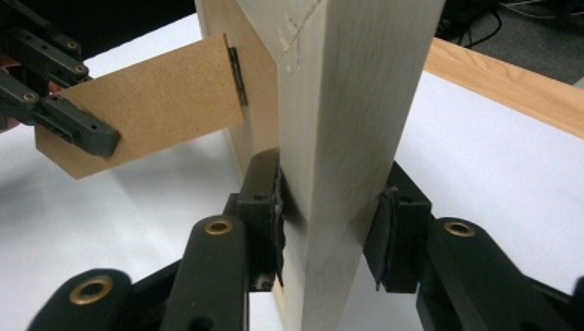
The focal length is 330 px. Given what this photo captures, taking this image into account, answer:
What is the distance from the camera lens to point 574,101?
0.324 meters

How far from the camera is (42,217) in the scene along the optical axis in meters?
0.286

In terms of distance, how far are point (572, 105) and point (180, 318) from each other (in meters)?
0.407

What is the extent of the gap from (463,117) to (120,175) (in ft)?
1.075

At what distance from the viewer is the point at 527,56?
135.0 centimetres

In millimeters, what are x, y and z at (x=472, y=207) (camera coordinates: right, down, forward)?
(132, 31, 240)

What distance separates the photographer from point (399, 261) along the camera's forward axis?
79mm

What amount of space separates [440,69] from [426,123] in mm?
121

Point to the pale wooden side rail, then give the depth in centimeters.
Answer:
(345, 132), 6.4 centimeters

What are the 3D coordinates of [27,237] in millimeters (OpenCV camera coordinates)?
(-226, 62, 274)

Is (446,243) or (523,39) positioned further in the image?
(523,39)

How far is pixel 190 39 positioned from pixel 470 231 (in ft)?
1.616

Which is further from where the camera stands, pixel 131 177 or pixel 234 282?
pixel 131 177

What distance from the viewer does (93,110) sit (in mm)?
197

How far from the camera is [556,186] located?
24.2 cm

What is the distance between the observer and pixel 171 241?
25.3 cm

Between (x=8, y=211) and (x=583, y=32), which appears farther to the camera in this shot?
(x=583, y=32)

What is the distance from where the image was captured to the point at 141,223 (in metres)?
0.268
